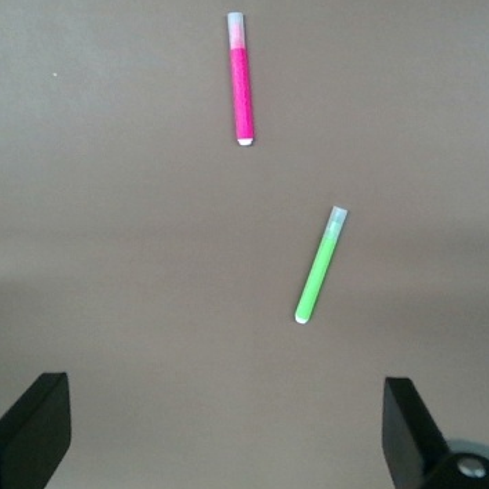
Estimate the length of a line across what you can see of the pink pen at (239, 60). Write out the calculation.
Real size ≈ 13.4 cm
Edge pixels: (236, 12), (245, 146)
Size in the image = √((245 − 236)² + (146 − 12)²) = 134 px
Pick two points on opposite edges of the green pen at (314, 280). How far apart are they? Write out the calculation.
Real size ≈ 13.2 cm
Edge pixels: (300, 322), (340, 207)
Size in the image = √((340 − 300)² + (322 − 207)²) = 122 px
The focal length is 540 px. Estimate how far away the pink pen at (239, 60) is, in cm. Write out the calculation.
Depth = focal length × real size / size in the image = 540 × 13.4 / 134 = 54.0 cm
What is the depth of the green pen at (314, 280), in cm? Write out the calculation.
Depth = focal length × real size / size in the image = 540 × 13.2 / 122 = 58.4 cm
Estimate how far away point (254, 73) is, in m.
0.55
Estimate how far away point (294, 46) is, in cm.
54.6
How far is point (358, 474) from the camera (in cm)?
60.6
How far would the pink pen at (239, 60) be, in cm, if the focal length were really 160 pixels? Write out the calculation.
Depth = focal length × real size / size in the image = 160 × 13.4 / 134 = 16.0 cm
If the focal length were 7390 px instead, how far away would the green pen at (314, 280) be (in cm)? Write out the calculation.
Depth = focal length × real size / size in the image = 7390 × 13.2 / 122 = 799.6 cm
